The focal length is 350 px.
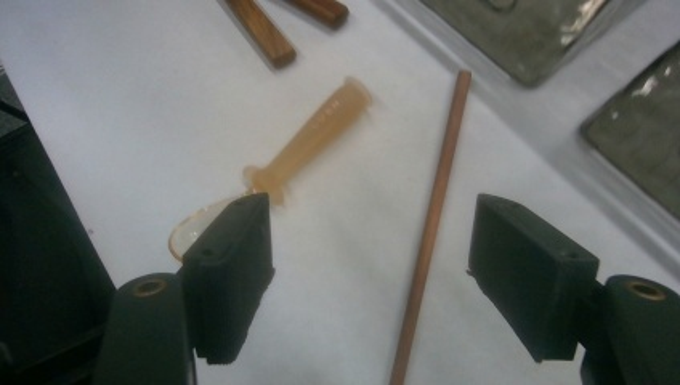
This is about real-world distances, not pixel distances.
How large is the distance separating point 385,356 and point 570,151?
0.14 meters

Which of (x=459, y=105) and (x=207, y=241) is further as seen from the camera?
(x=459, y=105)

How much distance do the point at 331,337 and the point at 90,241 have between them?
0.14 m

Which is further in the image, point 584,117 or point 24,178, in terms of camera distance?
point 24,178

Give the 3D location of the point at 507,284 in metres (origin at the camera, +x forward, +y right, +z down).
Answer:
(0.083, 0.040, 0.022)

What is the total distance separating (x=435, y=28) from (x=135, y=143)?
0.19m

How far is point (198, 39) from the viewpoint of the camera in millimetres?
224

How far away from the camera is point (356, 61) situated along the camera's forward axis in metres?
0.21

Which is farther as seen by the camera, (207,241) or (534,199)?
(534,199)

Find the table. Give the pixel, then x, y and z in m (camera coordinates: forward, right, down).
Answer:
(121, 103), at (0.210, -0.133, -0.054)

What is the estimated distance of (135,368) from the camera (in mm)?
48

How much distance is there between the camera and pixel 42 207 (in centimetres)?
23.9

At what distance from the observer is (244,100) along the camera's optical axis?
20.7 centimetres

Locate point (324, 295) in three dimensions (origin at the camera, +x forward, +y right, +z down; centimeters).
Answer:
(16.9, -0.7, 5.0)

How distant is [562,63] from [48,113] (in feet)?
0.98

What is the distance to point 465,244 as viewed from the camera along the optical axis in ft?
0.57

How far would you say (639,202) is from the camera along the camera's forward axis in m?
0.18

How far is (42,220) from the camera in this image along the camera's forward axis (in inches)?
8.98
